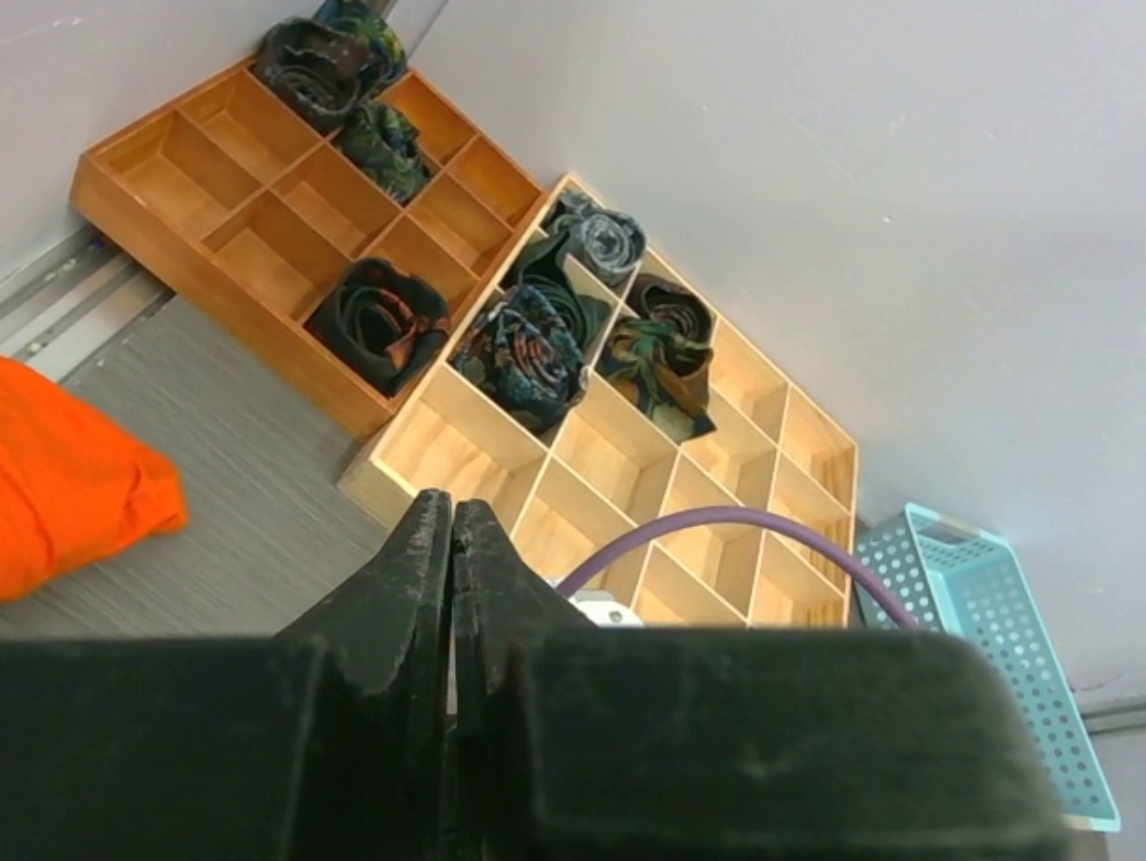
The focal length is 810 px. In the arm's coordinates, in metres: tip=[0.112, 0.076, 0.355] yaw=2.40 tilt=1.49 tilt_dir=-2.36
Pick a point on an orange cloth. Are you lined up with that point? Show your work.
Orange cloth: pixel (4, 488)
Where the gripper would land if it went straight down: (102, 771)
Offset right in the picture ≈ -0.074 m
Offset up in the picture ≈ 0.119 m
Picture right, in the arm's axes = (cos(yaw), sin(yaw)) = (cos(2.40), sin(2.40)) = (-0.737, 0.675)
Picture up, in the arm's axes = (-sin(yaw), cos(yaw)) = (-0.675, -0.737)
Move = offset right * picture right + offset up * picture up = -0.074 * (-0.737, 0.675) + 0.119 * (-0.675, -0.737) = (-0.026, -0.138) m
Goal = tip + move = (0.112, 0.076) + (-0.026, -0.138) = (0.086, -0.062) m
Length of the move = sqrt((-0.026)^2 + (-0.138)^2) = 0.140 m
Lined up (within 0.02 m)? 0.140 >= 0.02, so no
